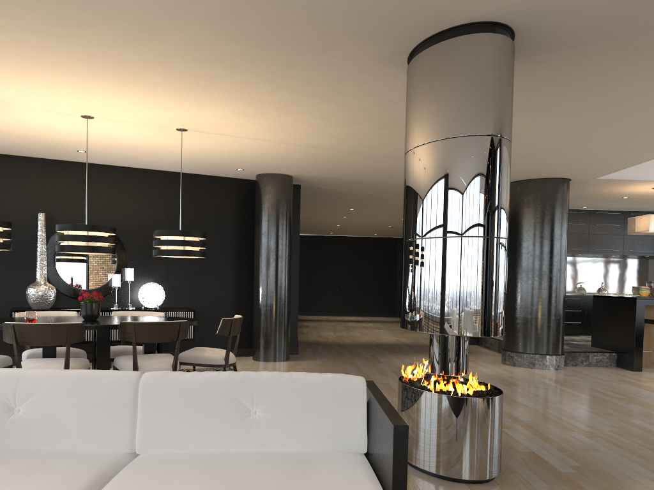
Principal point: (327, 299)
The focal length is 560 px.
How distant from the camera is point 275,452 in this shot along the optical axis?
2.33 m

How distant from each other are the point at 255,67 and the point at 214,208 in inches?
178

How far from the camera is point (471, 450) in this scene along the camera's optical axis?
132 inches

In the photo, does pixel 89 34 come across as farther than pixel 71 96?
No

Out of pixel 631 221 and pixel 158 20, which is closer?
pixel 158 20

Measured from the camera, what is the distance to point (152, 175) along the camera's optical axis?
803 cm

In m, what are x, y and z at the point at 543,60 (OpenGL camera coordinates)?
(1.48, 1.62, -3.84)

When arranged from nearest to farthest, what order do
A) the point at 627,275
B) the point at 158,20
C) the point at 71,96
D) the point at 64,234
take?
the point at 158,20
the point at 71,96
the point at 64,234
the point at 627,275

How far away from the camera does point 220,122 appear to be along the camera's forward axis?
5.53m

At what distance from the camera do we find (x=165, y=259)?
8152 millimetres

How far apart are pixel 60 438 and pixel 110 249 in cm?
343

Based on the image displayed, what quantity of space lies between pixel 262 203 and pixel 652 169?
558 cm

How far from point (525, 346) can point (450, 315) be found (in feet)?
17.4

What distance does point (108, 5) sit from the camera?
3192 mm

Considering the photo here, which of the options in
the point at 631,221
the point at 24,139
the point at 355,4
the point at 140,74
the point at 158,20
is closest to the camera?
the point at 355,4

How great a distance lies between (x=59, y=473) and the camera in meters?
1.98

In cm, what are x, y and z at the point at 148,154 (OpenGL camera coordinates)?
(-223, 181, -704)

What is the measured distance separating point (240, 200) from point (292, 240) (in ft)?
3.37

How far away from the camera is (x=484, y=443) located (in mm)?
3365

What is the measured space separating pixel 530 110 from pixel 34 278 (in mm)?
6319

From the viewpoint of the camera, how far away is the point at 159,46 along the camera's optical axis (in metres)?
3.75

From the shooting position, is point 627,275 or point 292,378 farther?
point 627,275

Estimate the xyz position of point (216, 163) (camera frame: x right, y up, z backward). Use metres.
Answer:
(-1.47, 1.81, -7.49)
